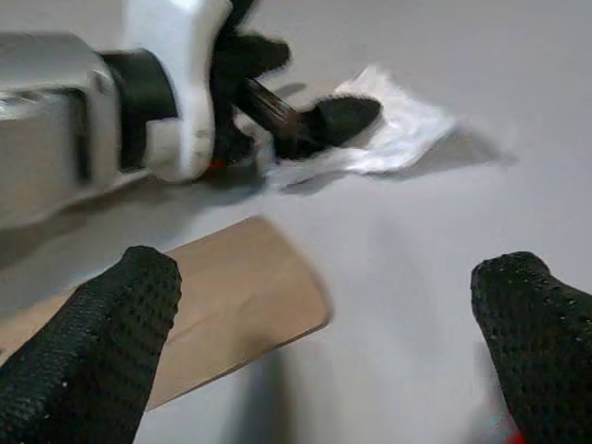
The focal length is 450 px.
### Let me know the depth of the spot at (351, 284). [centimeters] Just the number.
16.4

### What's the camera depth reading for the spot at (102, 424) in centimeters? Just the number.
6.6

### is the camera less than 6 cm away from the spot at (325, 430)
no

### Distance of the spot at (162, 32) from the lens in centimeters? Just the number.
16.6

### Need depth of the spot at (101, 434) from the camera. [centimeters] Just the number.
6.5

